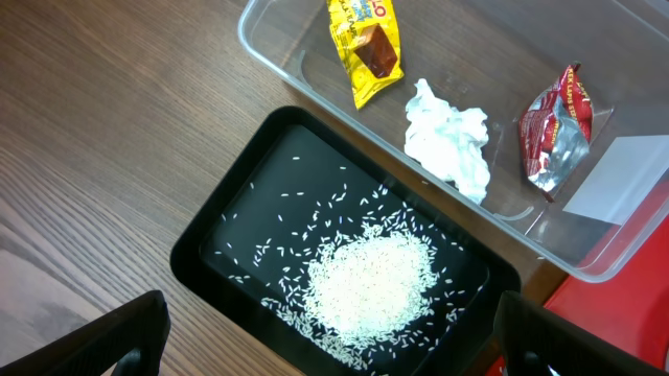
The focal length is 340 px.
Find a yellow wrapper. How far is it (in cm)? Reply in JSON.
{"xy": [361, 17], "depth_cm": 27.2}
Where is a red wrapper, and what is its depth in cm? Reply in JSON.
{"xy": [556, 120], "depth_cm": 27.8}
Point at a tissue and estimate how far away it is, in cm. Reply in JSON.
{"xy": [446, 132], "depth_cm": 29.6}
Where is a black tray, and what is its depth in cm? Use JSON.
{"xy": [233, 226], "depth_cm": 33.5}
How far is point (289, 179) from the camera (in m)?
0.33
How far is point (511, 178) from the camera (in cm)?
33.0
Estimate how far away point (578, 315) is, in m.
0.33
